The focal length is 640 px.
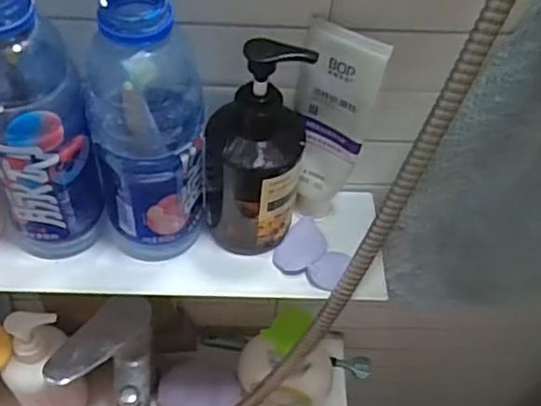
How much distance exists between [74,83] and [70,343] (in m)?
0.250

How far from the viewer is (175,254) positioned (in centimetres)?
48.2

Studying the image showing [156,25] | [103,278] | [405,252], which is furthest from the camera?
[405,252]

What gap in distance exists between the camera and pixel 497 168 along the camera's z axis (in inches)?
18.85

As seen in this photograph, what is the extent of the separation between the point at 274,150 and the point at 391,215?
0.086m

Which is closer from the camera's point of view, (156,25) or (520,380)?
(156,25)

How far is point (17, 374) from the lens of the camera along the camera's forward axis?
1.900 feet

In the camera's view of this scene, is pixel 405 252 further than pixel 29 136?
Yes

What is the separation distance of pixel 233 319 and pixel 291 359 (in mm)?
200

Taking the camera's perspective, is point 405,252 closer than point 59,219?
No

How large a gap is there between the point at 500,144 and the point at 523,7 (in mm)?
99

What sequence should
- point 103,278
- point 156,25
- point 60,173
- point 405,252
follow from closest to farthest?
point 156,25 → point 60,173 → point 103,278 → point 405,252

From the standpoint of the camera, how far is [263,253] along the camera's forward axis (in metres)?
0.489

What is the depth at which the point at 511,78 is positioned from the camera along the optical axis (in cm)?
42.1

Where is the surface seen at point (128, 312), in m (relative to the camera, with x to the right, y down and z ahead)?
(-0.125, 0.097, 0.562)

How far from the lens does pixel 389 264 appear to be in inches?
22.20

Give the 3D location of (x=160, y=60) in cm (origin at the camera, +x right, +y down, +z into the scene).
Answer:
(-6.1, -7.8, 35.3)

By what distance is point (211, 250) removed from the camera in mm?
488

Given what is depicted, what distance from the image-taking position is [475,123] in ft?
1.480

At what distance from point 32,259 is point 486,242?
36.1 centimetres

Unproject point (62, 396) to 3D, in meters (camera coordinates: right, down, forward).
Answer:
(-0.217, 0.202, 0.662)

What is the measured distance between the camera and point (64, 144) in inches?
15.49

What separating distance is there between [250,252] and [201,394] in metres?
0.228
